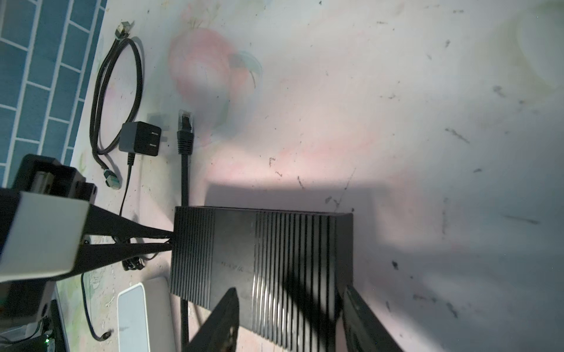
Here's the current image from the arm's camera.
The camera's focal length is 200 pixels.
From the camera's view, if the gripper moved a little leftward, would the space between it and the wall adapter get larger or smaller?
Smaller.

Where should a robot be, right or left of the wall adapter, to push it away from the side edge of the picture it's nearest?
Left.

